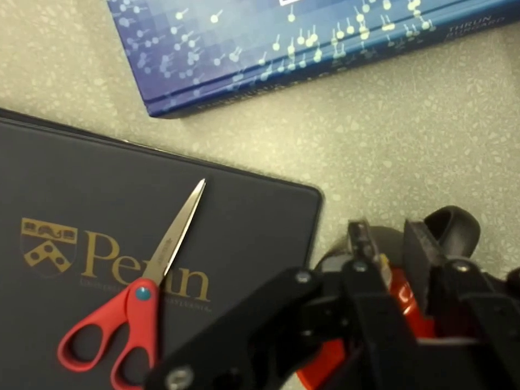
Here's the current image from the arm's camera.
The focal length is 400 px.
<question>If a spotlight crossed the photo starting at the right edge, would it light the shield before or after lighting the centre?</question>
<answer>after</answer>
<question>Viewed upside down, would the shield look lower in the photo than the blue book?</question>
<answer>no</answer>
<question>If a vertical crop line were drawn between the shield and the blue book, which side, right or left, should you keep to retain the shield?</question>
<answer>left</answer>
